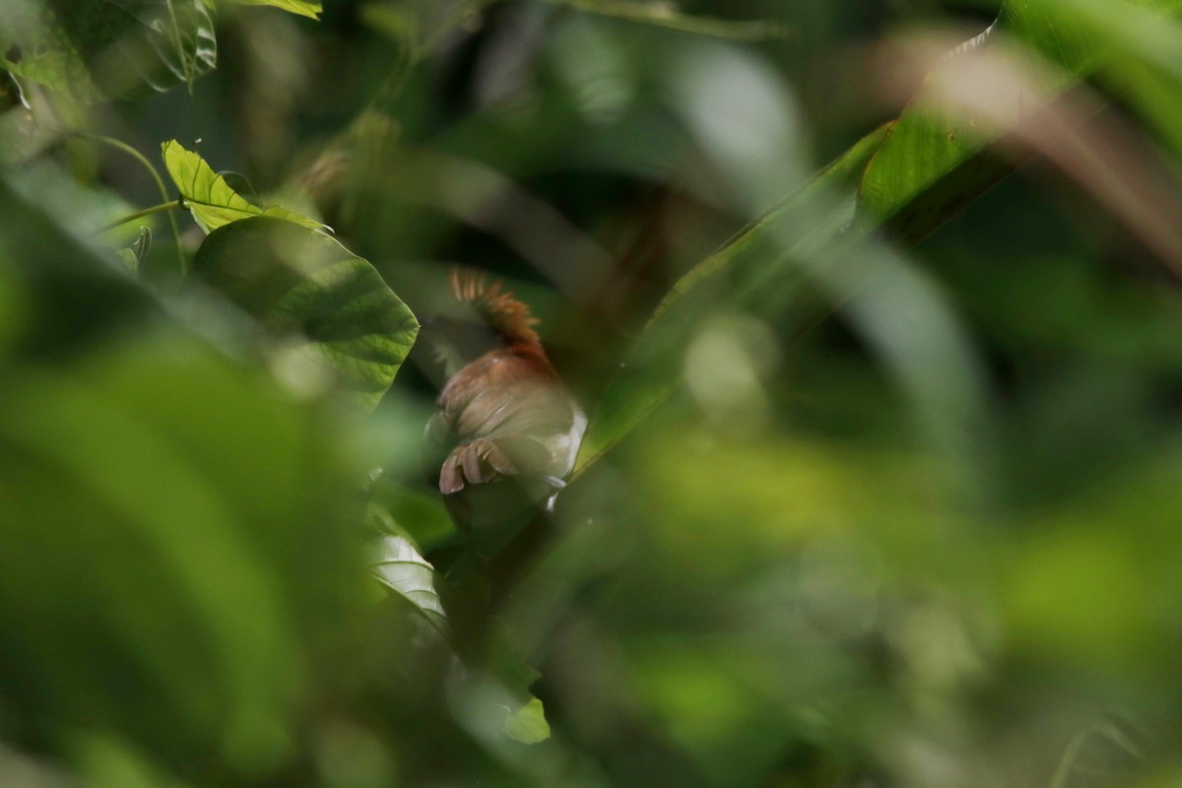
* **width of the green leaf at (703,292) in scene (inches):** 1.7
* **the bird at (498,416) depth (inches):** 23.8
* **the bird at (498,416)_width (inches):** 2.3
